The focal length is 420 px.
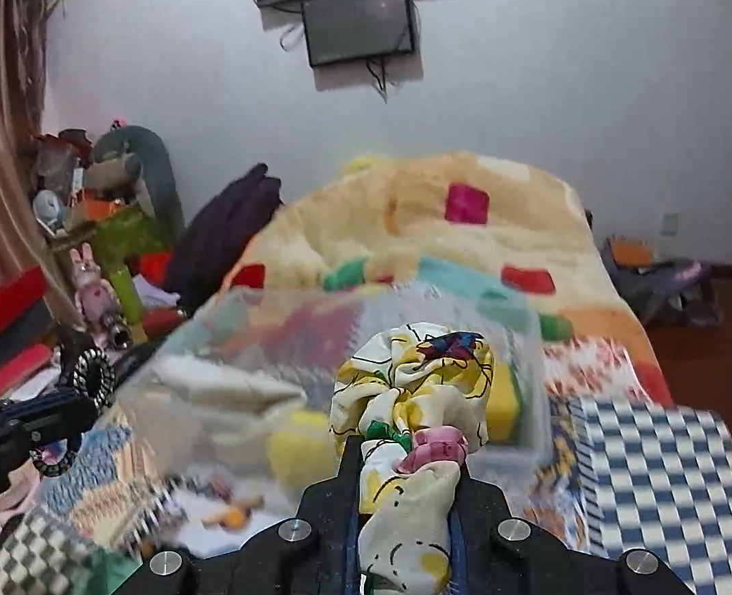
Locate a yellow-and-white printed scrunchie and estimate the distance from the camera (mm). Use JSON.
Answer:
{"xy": [417, 395], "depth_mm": 114}

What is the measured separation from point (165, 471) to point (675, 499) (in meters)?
0.357

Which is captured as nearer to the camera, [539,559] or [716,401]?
[539,559]

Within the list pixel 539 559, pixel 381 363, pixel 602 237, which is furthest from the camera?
pixel 602 237

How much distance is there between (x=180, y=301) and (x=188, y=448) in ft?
2.840

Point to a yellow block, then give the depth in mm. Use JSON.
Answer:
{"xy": [509, 401], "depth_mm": 244}

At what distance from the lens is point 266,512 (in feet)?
0.765

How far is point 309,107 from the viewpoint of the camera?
61.61 inches

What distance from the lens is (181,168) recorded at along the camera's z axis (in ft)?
5.826

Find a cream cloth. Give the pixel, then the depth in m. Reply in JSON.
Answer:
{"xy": [226, 391], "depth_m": 0.255}

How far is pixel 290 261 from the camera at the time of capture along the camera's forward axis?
814 mm

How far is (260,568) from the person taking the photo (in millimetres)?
63

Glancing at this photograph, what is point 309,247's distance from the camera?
0.861 meters

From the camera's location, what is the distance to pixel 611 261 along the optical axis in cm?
134.7

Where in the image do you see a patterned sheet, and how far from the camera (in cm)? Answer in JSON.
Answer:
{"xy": [662, 476], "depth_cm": 21.1}

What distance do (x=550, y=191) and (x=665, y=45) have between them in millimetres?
1134

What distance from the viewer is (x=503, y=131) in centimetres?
147.0

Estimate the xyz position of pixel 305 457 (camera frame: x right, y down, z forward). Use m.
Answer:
(-0.032, 0.082, 0.205)

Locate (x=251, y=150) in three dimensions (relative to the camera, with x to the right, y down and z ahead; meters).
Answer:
(-0.494, -0.636, 1.690)

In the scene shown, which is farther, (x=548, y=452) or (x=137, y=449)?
(x=137, y=449)

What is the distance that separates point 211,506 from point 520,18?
5.503 ft
